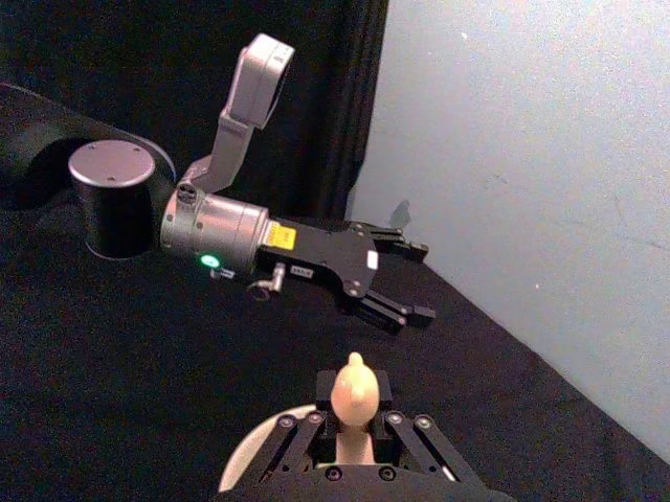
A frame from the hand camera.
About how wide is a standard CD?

About 12 centimeters

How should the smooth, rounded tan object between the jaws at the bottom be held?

Firmly but gently, centered between the jaws

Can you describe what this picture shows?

A black gripper at the bottom holds a rounded tan object above a pale round item, while a robot arm with an open gripper extends from the left in front of black cloth and a pale wall.

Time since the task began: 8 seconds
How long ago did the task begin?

8 seconds

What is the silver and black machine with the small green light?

A robot arm with a gripper

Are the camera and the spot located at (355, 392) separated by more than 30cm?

no

